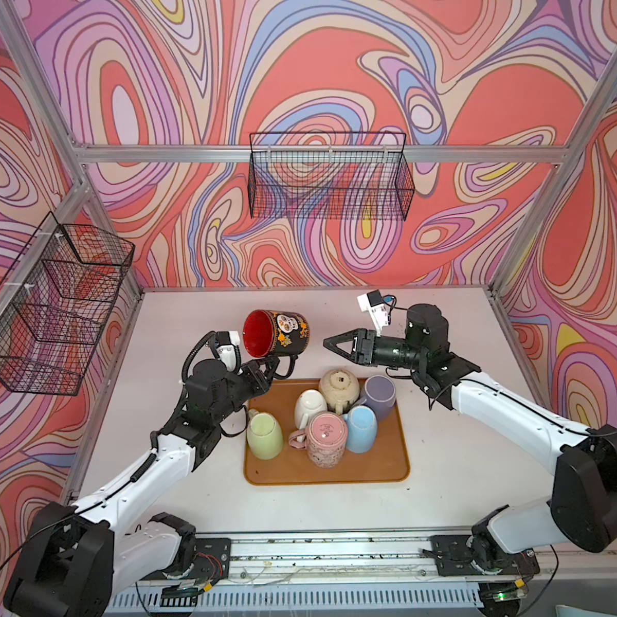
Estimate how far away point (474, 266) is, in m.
1.224
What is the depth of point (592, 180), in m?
0.857
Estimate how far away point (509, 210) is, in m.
1.064
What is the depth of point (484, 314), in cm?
118.5
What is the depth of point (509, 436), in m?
0.532
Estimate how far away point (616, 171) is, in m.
0.797
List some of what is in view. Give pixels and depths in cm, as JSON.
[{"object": "pink floral mug", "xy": [325, 434], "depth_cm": 79.8}, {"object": "white cream mug", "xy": [307, 404], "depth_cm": 85.3}]
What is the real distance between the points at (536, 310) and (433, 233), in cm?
36.9
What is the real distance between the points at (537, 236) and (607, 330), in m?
0.368
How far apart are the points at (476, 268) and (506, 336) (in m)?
0.244
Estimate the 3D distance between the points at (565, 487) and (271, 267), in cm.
94.1
